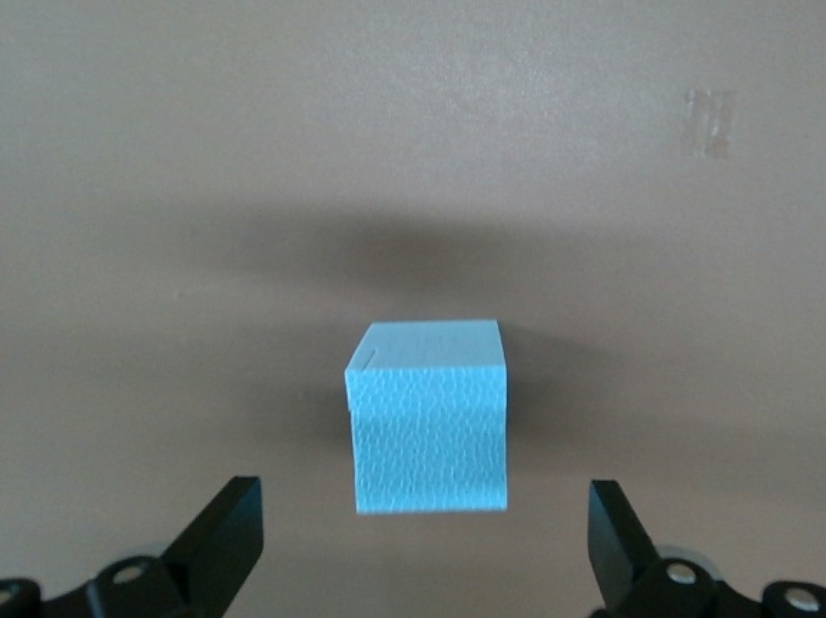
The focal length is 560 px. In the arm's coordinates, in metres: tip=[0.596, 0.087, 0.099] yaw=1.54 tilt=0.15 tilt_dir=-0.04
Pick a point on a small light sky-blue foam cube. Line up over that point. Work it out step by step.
Small light sky-blue foam cube: at (424, 381)
Going straight down, the gripper lands at: (435, 418)
Gap right in the image ≈ -0.003 m
Gap up in the image ≈ 0.015 m
Image right, in the arm's axes = (cos(yaw), sin(yaw)) = (cos(1.54), sin(1.54)) = (0.031, 1.000)
Image up, in the arm's axes = (-sin(yaw), cos(yaw)) = (-1.000, 0.031)
Move = gap right × image right + gap up × image up = -0.003 × (0.031, 1.000) + 0.015 × (-1.000, 0.031) = (-0.015, -0.003) m
Goal = tip + move = (0.596, 0.087) + (-0.015, -0.003) = (0.581, 0.084) m
Length of the move = √((-0.015)² + (-0.003)²) = 0.015 m
Lined up already (within 0.02 m)? 0.015 < 0.02, so yes
